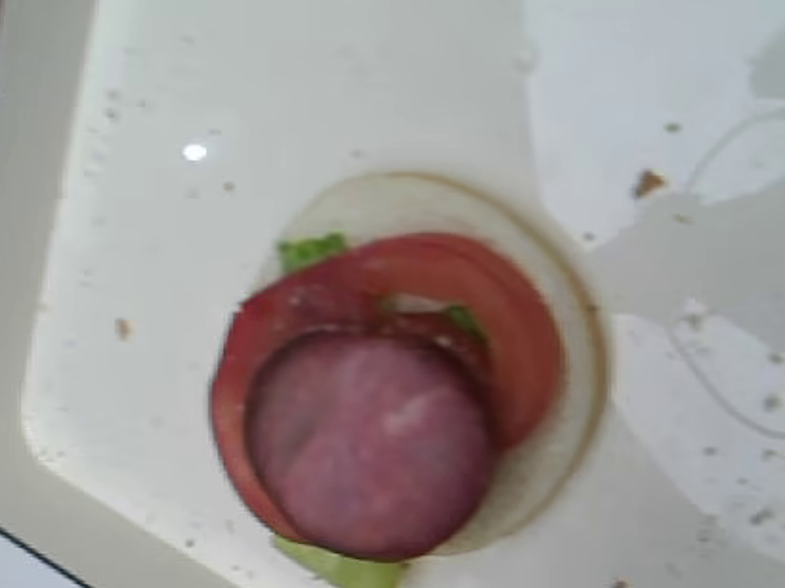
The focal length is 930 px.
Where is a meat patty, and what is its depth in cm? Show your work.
Position in the image: (371, 434)
Edge pixels: (247, 436), (496, 458)
Apparent size = √((496 - 247)² + (458 - 436)²) = 250 px
Physical size ≈ 6.0 cm
Depth = focal length · physical size / apparent size = 930 · 6.0 / 250 = 22.3 cm
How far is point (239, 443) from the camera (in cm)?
23.1
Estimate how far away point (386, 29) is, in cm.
21.7
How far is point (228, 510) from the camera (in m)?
0.28
